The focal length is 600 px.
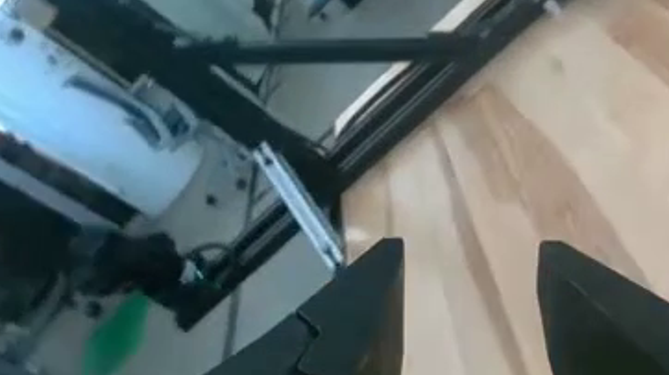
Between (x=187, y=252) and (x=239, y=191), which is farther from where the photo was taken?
(x=239, y=191)

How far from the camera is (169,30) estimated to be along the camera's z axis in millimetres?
602

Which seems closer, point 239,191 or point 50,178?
point 239,191

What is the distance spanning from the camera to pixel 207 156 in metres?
4.541

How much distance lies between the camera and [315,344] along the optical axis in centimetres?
6.9

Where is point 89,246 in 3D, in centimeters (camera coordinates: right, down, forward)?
(-28.2, 6.8, 74.8)

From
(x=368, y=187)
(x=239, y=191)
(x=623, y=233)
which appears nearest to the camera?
(x=623, y=233)

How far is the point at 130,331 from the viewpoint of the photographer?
3920mm

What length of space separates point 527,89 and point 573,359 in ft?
1.566

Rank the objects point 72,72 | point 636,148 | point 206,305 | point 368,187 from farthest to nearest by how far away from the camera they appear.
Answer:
point 72,72 → point 206,305 → point 368,187 → point 636,148

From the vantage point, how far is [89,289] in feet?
2.417

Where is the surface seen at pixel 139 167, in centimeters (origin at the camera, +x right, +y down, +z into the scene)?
(-134.2, -15.0, 440.6)

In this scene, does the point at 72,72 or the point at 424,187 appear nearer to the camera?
the point at 424,187

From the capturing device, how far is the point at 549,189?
433mm

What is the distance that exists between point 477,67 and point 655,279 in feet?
1.127

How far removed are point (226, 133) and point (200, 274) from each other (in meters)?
0.239

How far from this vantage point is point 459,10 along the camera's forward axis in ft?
2.411

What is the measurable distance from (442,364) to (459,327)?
0.028 m

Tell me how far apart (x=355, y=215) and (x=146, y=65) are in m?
0.255

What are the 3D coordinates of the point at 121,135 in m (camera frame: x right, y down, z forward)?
(-1.440, -0.361, 4.315)

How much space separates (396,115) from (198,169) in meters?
3.995

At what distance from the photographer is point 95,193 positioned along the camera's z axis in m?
4.506

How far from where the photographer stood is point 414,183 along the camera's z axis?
587 mm
